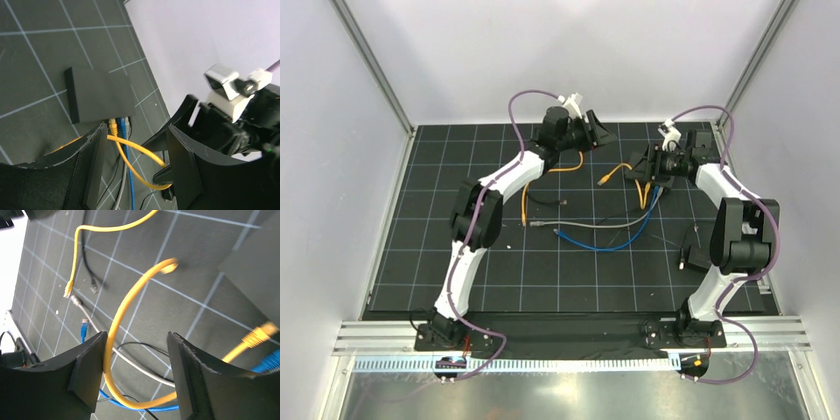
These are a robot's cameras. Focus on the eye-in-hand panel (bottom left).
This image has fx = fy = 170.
- depth at the yellow plug near (258, 334): 18.3 cm.
- distance between the yellow plug near (258, 334) and point (154, 380): 17.0 cm.
- point (102, 228) depth from viewpoint: 36.7 cm.
- range point (43, 268) to point (126, 256): 37.6 cm.
- farthest of point (43, 268) and point (154, 380): Point (43, 268).
- front-most of point (155, 264), point (19, 331): Point (155, 264).
